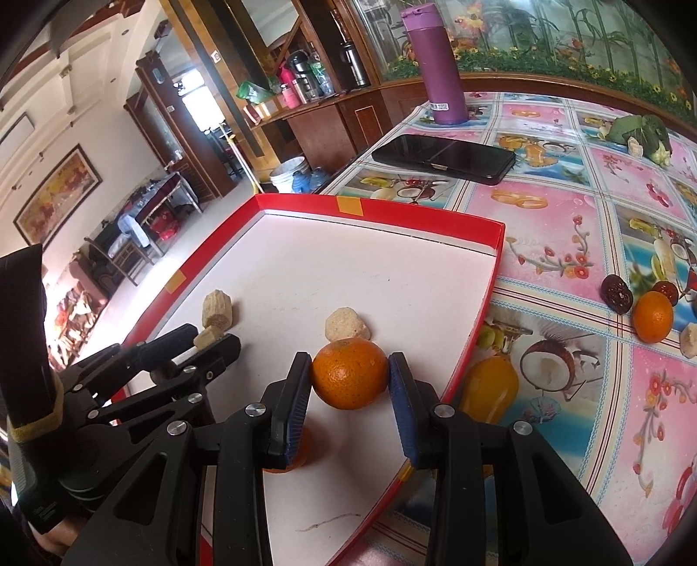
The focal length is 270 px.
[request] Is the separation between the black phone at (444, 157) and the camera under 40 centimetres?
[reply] yes
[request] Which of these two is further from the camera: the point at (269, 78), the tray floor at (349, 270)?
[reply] I think the point at (269, 78).
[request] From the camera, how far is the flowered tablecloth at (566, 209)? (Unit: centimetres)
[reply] 16.2 centimetres or so.
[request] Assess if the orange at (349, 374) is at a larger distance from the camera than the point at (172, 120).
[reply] no
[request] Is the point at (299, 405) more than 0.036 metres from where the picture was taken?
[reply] yes
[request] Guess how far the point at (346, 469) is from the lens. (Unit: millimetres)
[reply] I'd estimate 108 millimetres.
